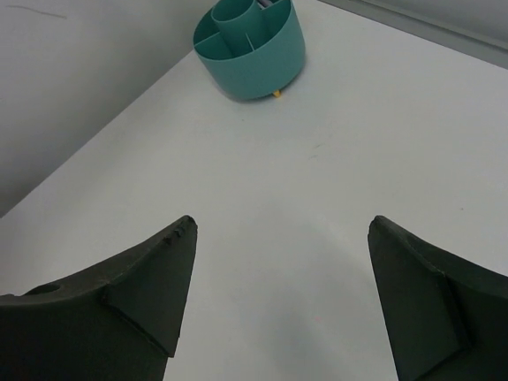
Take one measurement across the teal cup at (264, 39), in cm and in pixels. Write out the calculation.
Real size: about 13.6 cm
Edges: (201, 60), (299, 28)
Apparent size = sqrt((299 - 201)^2 + (60 - 28)^2) = 103 px
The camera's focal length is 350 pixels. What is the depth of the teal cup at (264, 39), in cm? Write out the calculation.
Depth = focal length * real size / apparent size = 350 * 13.6 / 103 = 46.2 cm
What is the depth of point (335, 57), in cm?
51.3
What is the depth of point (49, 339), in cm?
5.6
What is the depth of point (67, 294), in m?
0.069
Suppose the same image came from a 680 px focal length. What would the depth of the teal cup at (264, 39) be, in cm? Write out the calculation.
Depth = focal length * real size / apparent size = 680 * 13.6 / 103 = 89.8 cm
